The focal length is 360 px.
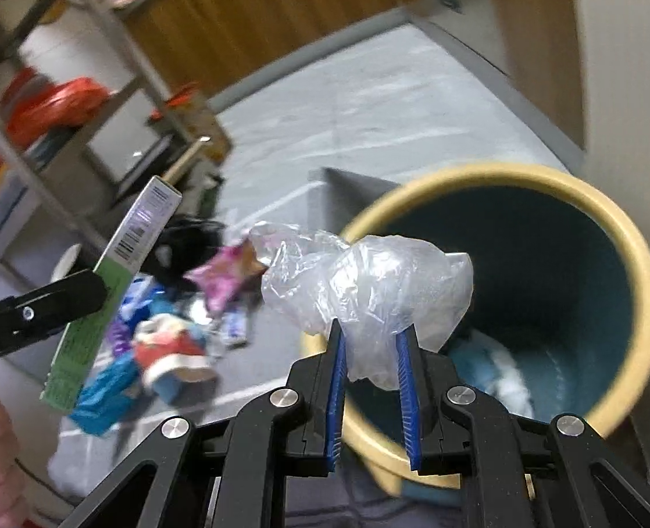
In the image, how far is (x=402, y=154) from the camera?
0.79 m

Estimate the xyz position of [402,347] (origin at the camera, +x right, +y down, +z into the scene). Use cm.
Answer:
(2.2, 2.5, 10.2)

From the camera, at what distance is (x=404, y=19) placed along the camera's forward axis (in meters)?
1.37

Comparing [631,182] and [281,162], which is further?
[281,162]

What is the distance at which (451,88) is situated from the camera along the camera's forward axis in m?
0.87

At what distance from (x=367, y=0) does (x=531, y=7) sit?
1.27 metres

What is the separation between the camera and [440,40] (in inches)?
40.35

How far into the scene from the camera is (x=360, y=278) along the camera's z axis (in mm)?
121

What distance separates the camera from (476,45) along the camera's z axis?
0.69 meters

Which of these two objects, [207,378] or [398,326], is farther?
[207,378]

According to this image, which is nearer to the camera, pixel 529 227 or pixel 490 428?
pixel 490 428

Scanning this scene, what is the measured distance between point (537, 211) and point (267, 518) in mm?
306

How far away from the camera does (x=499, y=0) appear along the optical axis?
1.440ft

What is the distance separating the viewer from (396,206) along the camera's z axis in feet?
1.02

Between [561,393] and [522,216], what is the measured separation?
0.24 metres

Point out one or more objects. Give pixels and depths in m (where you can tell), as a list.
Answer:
- metal shelf rack [25, 89]
- crumpled clear plastic bag [374, 281]
- round bin [647, 275]: 0.158 m

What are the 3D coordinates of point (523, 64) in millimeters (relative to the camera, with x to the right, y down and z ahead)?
(344, -356, 490)

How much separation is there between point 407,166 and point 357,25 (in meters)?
1.11
